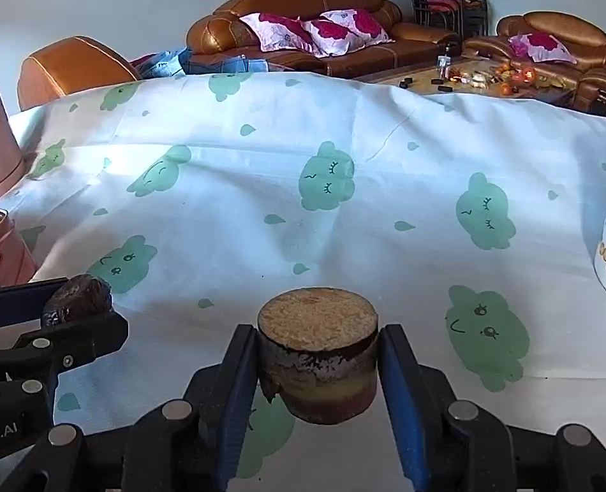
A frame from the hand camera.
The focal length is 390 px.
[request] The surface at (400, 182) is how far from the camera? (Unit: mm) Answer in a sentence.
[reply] Seen from the camera, the surface at (400, 182) lies at a depth of 284 mm.
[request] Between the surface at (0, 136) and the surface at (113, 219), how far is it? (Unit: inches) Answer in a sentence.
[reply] The surface at (0, 136) lies at a distance from the surface at (113, 219) of about 9 in.
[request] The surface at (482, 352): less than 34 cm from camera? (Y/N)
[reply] Y
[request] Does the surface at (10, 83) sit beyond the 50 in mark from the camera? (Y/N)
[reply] Y
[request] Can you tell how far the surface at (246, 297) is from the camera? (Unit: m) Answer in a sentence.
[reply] The camera sees the surface at (246, 297) at a depth of 0.21 m.
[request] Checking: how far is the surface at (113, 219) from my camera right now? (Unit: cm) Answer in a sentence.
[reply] From where the picture was taken, the surface at (113, 219) is about 28 cm away.
